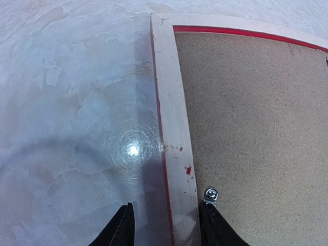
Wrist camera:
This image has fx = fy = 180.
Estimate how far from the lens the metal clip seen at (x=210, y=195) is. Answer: 10.0 cm.
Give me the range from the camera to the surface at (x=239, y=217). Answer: 9.8 cm.
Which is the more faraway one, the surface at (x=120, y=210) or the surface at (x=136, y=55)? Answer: The surface at (x=136, y=55).
